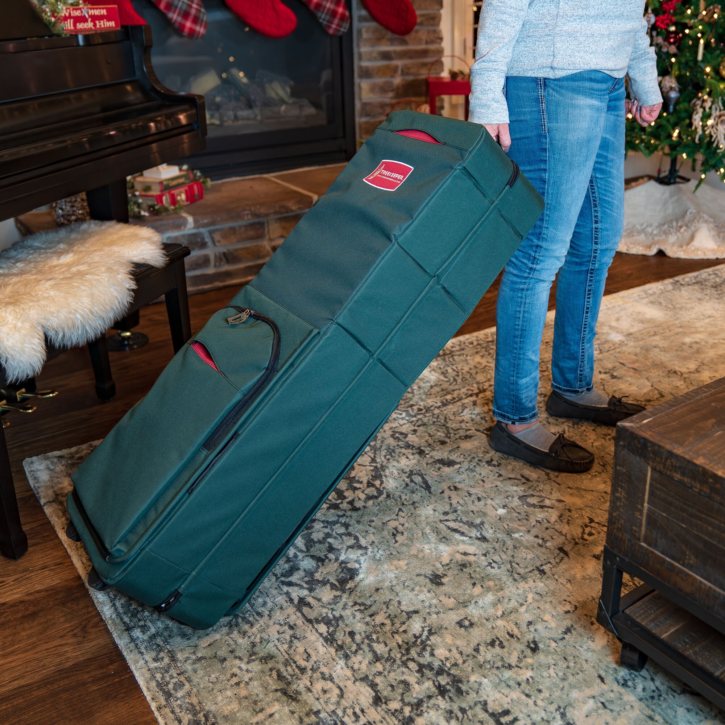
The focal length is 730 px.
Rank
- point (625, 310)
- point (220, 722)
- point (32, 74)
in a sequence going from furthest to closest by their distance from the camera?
point (625, 310), point (32, 74), point (220, 722)

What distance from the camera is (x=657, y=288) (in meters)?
2.47

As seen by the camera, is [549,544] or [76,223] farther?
[76,223]

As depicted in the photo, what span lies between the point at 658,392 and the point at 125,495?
51.4 inches

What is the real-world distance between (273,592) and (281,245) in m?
0.60

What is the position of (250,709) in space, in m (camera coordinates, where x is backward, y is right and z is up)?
(-1.04, -0.16, -0.49)

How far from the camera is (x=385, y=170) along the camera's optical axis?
3.94 feet

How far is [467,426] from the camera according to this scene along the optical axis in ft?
5.65

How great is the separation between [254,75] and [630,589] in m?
2.73

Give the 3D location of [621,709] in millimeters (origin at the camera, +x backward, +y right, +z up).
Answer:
(-1005, 354, -476)

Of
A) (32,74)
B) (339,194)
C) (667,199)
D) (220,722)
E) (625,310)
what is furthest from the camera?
(667,199)

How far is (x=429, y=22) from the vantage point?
3385 mm

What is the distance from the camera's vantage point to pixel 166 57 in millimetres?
2965

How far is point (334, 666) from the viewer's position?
1104 mm

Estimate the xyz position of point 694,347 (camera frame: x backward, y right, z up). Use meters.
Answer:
(-2.04, 0.92, 0.04)

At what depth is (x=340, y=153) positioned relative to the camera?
350 cm

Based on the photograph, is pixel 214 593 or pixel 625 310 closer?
pixel 214 593

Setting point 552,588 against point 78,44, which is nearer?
point 552,588

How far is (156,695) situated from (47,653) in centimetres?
23

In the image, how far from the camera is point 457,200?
1.14 meters

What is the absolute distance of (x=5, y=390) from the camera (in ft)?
5.21

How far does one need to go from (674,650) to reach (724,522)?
22 centimetres

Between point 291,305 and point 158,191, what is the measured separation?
1.68 m
